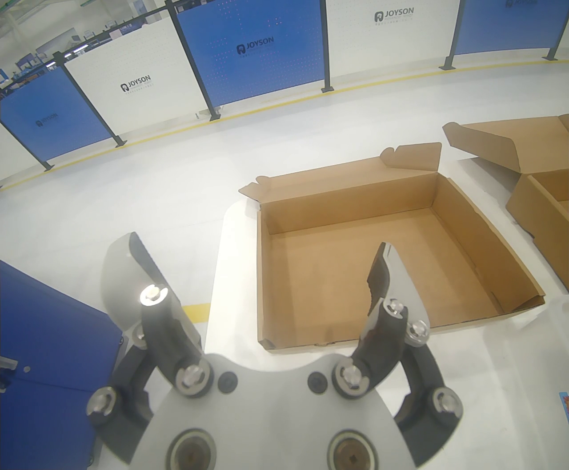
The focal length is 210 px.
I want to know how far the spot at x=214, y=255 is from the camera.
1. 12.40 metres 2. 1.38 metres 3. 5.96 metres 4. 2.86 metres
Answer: 2
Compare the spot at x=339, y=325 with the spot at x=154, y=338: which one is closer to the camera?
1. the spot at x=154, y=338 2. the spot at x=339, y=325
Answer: 1
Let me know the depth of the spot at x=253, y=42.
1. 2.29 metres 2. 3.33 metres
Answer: 1
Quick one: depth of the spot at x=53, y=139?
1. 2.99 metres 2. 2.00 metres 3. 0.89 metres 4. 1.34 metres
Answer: 1
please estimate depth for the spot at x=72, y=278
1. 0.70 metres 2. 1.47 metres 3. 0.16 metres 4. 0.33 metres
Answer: 2
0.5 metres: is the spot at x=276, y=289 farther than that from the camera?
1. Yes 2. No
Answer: 2
